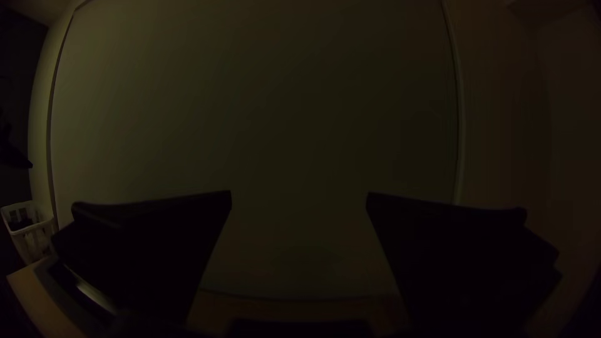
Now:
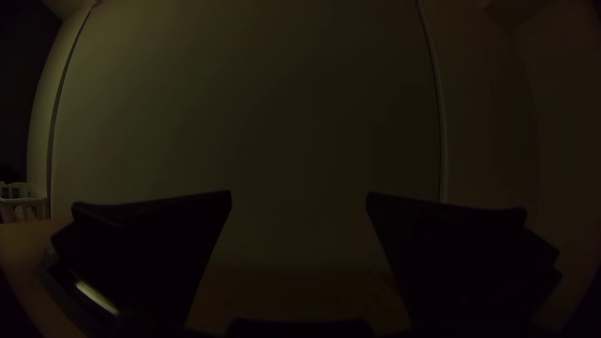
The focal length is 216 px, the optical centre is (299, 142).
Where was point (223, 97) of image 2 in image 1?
[216, 124]
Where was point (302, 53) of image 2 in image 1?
[307, 64]
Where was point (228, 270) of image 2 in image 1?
[236, 299]
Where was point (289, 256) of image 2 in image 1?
[295, 284]
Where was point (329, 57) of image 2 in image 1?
[340, 68]
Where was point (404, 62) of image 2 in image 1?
[426, 72]
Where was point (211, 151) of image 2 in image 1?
[209, 186]
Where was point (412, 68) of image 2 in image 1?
[435, 80]
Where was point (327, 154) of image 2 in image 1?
[335, 188]
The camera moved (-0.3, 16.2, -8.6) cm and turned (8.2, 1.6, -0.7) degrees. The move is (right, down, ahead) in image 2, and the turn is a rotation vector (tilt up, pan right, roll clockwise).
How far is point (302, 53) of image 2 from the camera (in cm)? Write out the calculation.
In image 1: (307, 64)
Lens distortion: too large to triangulate
Depth ≈ 65.3 cm
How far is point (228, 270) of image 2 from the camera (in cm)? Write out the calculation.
In image 1: (236, 299)
Lens distortion: too large to triangulate
Depth ≈ 49.2 cm
